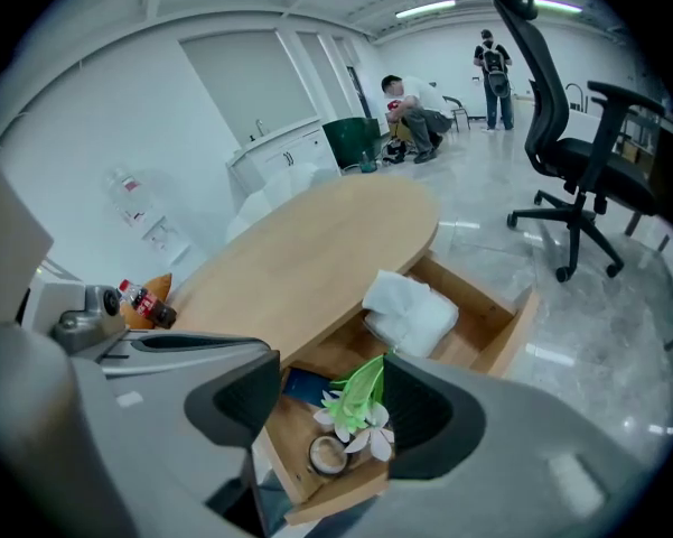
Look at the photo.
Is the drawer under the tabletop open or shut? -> The drawer is open.
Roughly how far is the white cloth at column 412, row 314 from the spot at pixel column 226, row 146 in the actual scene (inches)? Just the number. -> 79.3
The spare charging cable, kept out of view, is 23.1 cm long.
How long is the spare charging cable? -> The spare charging cable is 23.1 cm long.
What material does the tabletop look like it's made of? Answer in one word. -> Wood
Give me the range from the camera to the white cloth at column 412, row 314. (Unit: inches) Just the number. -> 7.7
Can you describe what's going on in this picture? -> A gripper is reaching toward a light wooden table with an open drawer holding a white packet of tissues and some artificial-looking white flowers. Behind it is a bright white room with a shiny floor and a black office chair. In the background, one person is crouching and another stands wearing a backpack.
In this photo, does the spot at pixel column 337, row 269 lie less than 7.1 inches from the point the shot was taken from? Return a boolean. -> False
